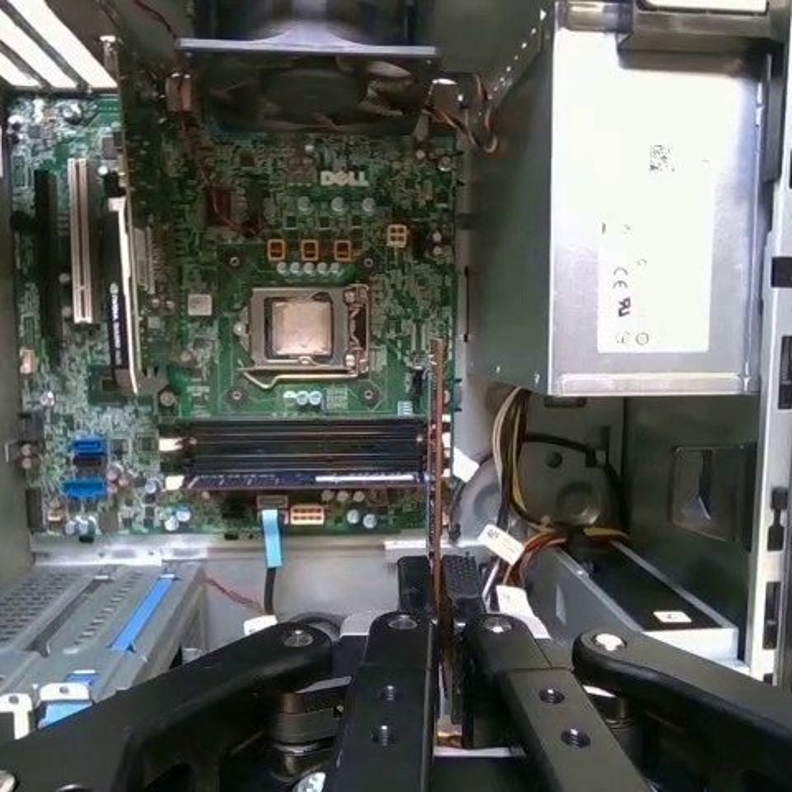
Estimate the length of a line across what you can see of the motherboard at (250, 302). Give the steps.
True size ≈ 24.5 cm
Edge pixels: (17, 305), (456, 300)
Size in the image = √((456 - 17)² + (305 - 300)²) = 439 px
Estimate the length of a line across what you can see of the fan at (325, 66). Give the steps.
True size ≈ 8.6 cm
Edge pixels: (197, 66), (434, 66)
Size in the image = 434 - 197 = 237 px
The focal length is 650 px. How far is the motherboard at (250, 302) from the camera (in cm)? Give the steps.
Distance from the camera = focal length × true size / size in the image = 650 × 24.5 / 439 = 36.3 cm
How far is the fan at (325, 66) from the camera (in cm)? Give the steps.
Distance from the camera = focal length × true size / size in the image = 650 × 8.6 / 237 = 23.6 cm
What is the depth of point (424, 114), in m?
0.332
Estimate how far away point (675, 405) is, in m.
0.327
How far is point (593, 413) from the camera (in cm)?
39.7
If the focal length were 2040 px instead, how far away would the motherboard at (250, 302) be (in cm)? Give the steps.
Distance from the camera = focal length × true size / size in the image = 2040 × 24.5 / 439 = 113.8 cm
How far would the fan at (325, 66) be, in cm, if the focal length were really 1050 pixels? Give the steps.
Distance from the camera = focal length × true size / size in the image = 1050 × 8.6 / 237 = 38.1 cm
